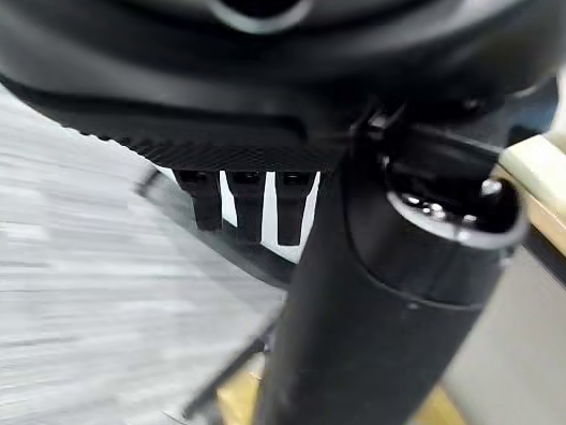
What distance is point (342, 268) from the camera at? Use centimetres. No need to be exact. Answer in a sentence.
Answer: It's about 6cm away.
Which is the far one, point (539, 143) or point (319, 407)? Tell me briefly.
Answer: Point (539, 143), I'd say.
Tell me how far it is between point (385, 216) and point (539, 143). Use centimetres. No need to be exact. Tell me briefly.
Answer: Somewhere around 32cm.
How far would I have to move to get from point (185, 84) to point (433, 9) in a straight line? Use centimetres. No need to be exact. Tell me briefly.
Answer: 4cm
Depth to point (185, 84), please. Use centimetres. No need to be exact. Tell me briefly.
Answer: Looks like 5cm.
